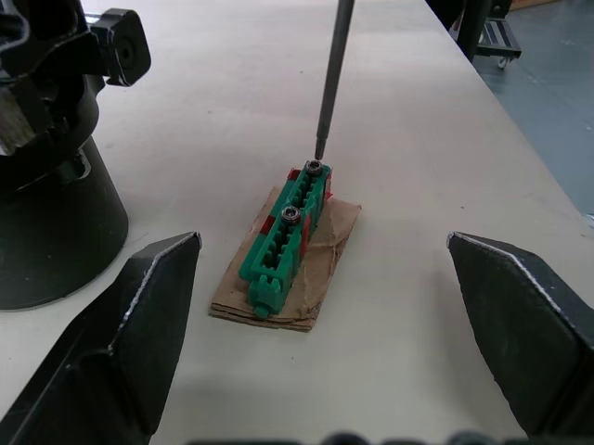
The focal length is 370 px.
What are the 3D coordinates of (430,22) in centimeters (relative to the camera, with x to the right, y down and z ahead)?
(9.2, -13.8, 25.2)

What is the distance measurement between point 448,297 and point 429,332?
0.043 ft

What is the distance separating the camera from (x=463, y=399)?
81 mm

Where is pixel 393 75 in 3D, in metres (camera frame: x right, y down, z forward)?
(0.050, -0.077, 0.192)

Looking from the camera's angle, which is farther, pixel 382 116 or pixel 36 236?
pixel 382 116

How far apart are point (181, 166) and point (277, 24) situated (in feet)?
0.51

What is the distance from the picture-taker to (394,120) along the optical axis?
6.34 inches

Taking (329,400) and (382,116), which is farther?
(382,116)

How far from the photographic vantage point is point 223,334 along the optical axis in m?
0.09

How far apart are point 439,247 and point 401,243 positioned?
0.01 metres

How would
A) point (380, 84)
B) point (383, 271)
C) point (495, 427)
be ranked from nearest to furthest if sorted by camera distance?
point (495, 427)
point (383, 271)
point (380, 84)

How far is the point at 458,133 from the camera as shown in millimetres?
156

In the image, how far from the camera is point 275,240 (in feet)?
0.31

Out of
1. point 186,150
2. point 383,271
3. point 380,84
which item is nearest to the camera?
point 383,271

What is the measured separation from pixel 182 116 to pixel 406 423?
14.2 centimetres

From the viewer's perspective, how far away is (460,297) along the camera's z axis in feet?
0.33

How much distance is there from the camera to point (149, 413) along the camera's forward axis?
6.7 centimetres

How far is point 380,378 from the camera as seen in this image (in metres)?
0.08

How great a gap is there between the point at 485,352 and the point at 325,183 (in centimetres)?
6.0

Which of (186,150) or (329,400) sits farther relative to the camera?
(186,150)

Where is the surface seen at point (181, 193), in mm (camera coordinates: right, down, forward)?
(-40, -10, 126)

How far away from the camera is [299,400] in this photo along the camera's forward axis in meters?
0.08

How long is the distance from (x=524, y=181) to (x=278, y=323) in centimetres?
10.6
